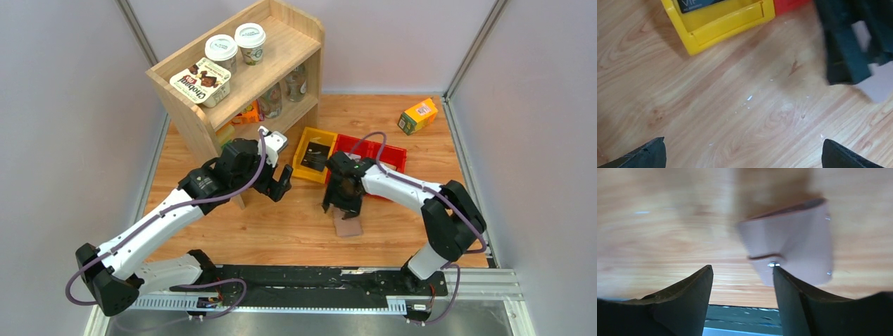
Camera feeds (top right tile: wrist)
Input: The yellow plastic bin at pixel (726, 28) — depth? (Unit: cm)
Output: 33.8
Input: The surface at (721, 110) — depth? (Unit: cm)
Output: 36.1
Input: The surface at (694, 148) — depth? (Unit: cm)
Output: 35.0
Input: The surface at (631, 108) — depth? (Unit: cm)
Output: 35.4
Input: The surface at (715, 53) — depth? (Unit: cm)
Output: 37.3
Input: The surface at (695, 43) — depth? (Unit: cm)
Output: 33.4
